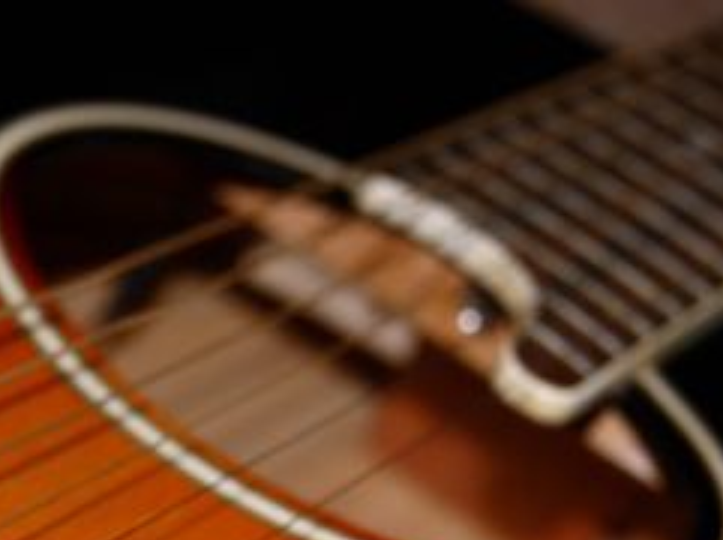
**please estimate depth for the fret wire at (595, 238)
a. 41 centimetres b. 12 centimetres c. 22 centimetres d. 77 centimetres**
a

**please estimate depth for the surface at (517, 166)
a. 101 centimetres b. 43 centimetres c. 66 centimetres**
b

**please estimate depth for the surface at (217, 361)
a. 25 centimetres b. 46 centimetres**
b

**please estimate depth for the surface at (148, 532)
a. 33 centimetres b. 21 centimetres**
a

**please estimate depth for the surface at (79, 82)
a. 30 centimetres b. 42 centimetres**
b

